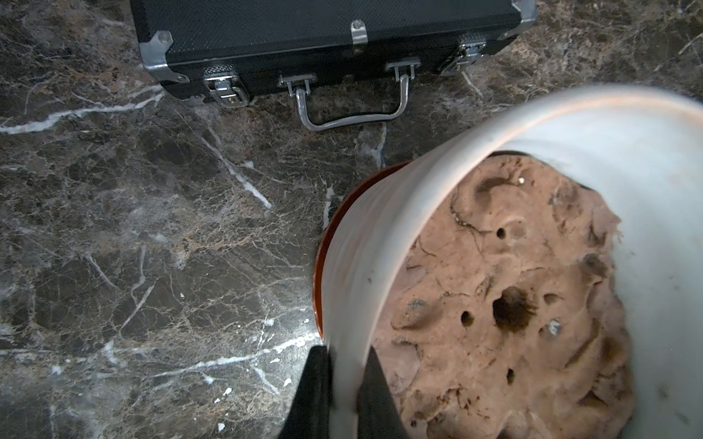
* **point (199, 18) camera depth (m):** 0.165
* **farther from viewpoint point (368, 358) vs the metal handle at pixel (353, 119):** metal handle at pixel (353, 119)
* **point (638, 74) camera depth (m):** 0.295
